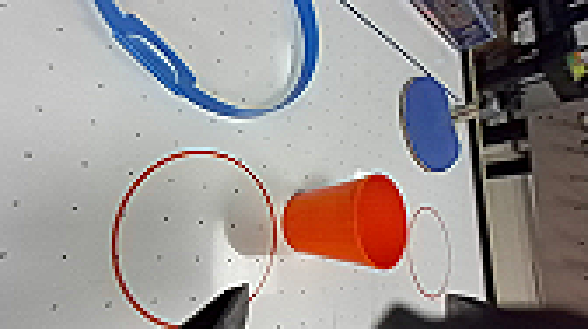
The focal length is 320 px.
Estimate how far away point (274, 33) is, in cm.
30.4
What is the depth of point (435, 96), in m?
0.503
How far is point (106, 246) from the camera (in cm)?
18.4
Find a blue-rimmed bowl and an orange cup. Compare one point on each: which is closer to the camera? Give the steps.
Blue-rimmed bowl: pixel (218, 61), depth ~ 25.7 cm
Orange cup: pixel (344, 222), depth ~ 21.5 cm
Compare the depths: 21.5 < 25.7
Closer: orange cup
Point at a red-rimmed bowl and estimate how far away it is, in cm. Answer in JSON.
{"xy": [187, 232], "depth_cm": 21.7}
